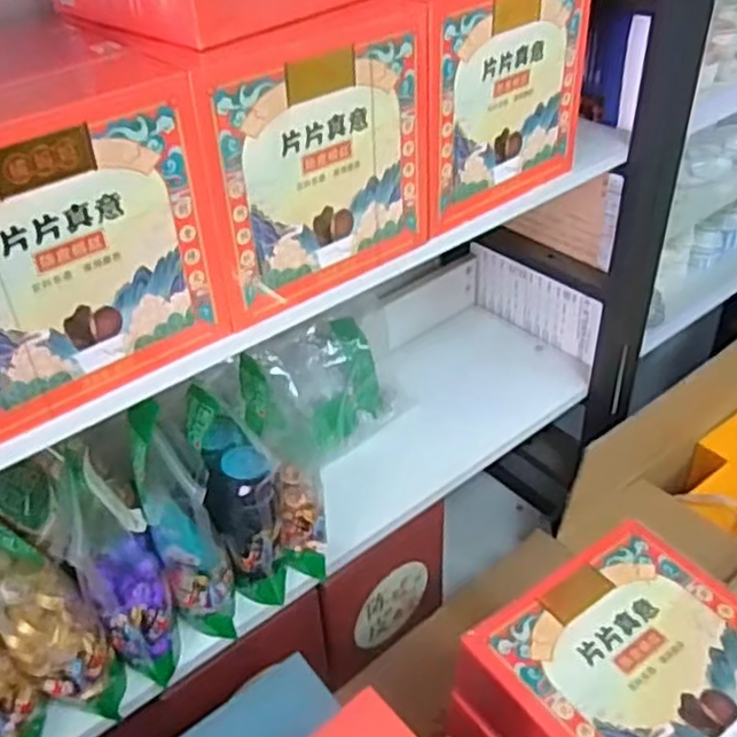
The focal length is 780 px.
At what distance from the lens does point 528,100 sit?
713 mm

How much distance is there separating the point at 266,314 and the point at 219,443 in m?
0.193

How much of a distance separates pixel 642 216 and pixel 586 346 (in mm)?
226

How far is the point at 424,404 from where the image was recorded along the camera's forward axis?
1.069 metres

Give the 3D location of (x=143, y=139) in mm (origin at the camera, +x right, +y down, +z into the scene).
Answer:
(-143, -146, 483)

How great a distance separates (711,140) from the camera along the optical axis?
115.6cm

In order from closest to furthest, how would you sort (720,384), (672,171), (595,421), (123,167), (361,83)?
(123,167), (361,83), (672,171), (595,421), (720,384)

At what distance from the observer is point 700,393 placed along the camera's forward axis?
143.8 cm

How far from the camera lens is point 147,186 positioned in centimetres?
50.1

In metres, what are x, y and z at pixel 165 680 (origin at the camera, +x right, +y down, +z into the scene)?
(-0.192, 0.294, 0.738)

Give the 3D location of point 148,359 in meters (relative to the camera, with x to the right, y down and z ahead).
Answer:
(-0.162, -0.007, 0.566)

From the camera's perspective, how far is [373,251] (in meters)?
0.663

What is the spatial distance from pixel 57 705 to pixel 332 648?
1.175ft

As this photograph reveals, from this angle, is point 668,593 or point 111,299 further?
point 668,593

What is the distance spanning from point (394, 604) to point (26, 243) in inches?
29.40

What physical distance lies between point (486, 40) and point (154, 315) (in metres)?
0.355

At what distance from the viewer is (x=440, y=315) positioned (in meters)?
1.173

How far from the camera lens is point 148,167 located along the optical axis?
49.4cm

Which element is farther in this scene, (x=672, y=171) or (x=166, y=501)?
(x=672, y=171)

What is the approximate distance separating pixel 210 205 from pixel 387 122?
6.50 inches

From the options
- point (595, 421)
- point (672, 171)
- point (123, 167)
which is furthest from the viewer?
point (595, 421)

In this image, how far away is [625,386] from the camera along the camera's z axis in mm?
1073

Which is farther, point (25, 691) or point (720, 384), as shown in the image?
point (720, 384)
